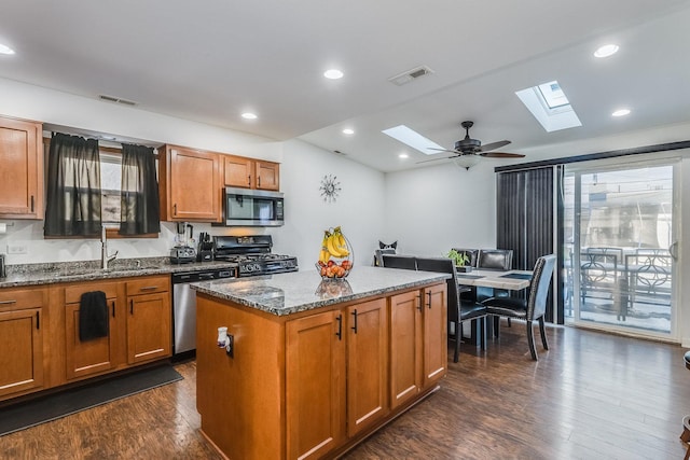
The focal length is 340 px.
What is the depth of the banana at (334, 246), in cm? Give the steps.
Edge pixels: (328, 237), (340, 258)
Real size ≈ 17.8 cm
Size in pixels = √((340 − 328)² + (258 − 237)²) = 24 px
Distance = focal length × real size / size in pixels = 340 × 17.8 / 24 = 252.2 cm
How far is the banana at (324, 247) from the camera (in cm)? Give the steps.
Edge pixels: (328, 230), (323, 263)
Real size ≈ 23.9 cm
Size in pixels = √((328 − 323)² + (263 − 230)²) = 33 px
Distance = focal length × real size / size in pixels = 340 × 23.9 / 33 = 246.2 cm
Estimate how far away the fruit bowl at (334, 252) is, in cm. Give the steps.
Edge pixels: (338, 225), (324, 279)
Real size ≈ 39.3 cm
Size in pixels = √((338 − 324)² + (279 − 225)²) = 56 px
Distance = focal length × real size / size in pixels = 340 × 39.3 / 56 = 238.6 cm
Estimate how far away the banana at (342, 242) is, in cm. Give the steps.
Edge pixels: (337, 226), (345, 257)
Real size ≈ 23.2 cm
Size in pixels = √((345 − 337)² + (257 − 226)²) = 32 px
Distance = focal length × real size / size in pixels = 340 × 23.2 / 32 = 246.5 cm
